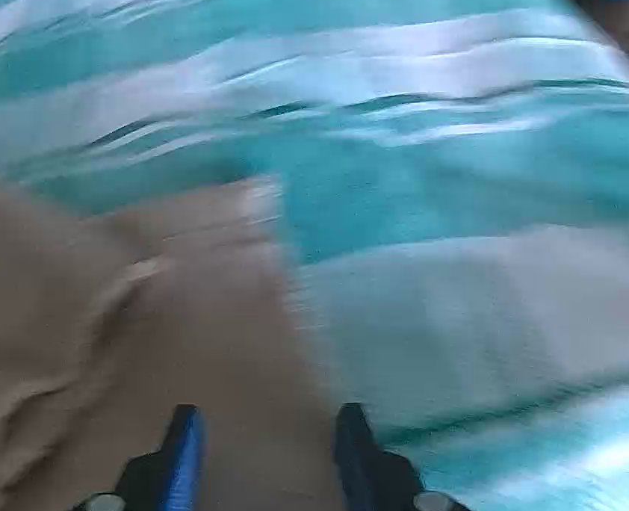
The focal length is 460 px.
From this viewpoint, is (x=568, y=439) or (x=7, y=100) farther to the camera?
(x=7, y=100)

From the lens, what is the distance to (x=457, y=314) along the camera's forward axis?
0.178 metres

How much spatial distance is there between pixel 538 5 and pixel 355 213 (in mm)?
277

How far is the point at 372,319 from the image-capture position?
0.178 m

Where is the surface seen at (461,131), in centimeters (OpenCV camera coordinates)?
(8.3, -7.0, 24.3)

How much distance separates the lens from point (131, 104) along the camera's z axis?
26.4cm

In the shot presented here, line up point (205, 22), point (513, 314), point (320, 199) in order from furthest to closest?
point (205, 22)
point (320, 199)
point (513, 314)

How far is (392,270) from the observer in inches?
7.51

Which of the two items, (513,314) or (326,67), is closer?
(513,314)

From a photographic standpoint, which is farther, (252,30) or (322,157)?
(252,30)

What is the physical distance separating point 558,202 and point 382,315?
0.115 metres

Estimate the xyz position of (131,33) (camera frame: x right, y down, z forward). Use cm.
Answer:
(-13.9, -18.1, 31.4)

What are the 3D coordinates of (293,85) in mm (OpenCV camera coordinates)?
(-11, -104, 267)

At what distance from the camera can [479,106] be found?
253 millimetres

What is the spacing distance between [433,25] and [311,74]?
0.106m

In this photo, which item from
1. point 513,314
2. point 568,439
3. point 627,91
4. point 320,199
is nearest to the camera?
point 568,439

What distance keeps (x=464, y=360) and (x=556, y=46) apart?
0.842 ft

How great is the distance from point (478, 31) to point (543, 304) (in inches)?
8.40

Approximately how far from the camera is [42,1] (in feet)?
1.186

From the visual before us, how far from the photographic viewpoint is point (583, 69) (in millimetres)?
267

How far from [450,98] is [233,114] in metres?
0.128

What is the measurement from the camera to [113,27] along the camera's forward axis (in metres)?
0.321

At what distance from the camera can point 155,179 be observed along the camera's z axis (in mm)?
221
